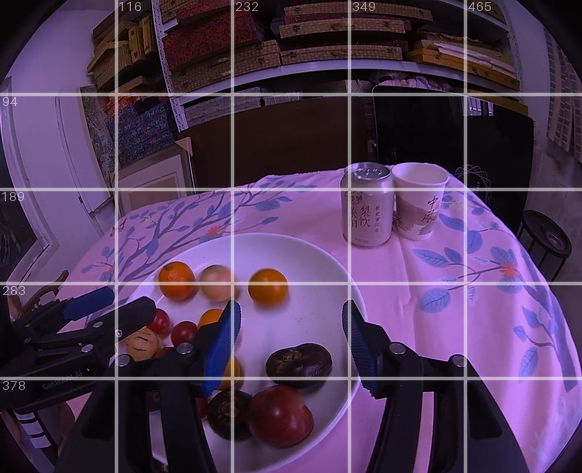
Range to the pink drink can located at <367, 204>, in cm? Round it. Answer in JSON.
{"answer_cm": 23}
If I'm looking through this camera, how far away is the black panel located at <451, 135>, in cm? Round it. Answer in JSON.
{"answer_cm": 69}
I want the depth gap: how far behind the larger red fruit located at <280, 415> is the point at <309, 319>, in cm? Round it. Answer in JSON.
{"answer_cm": 10}
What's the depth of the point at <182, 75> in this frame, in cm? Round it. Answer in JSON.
{"answer_cm": 73}
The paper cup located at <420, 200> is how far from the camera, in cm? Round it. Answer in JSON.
{"answer_cm": 22}
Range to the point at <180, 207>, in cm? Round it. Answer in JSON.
{"answer_cm": 45}
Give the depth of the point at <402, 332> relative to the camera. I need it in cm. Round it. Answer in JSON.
{"answer_cm": 17}
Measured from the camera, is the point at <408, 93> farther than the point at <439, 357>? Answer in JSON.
{"answer": true}
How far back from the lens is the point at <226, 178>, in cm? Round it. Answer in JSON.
{"answer_cm": 103}
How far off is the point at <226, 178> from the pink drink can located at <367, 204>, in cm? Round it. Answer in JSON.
{"answer_cm": 94}
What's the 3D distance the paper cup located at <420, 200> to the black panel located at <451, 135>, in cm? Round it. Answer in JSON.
{"answer_cm": 84}
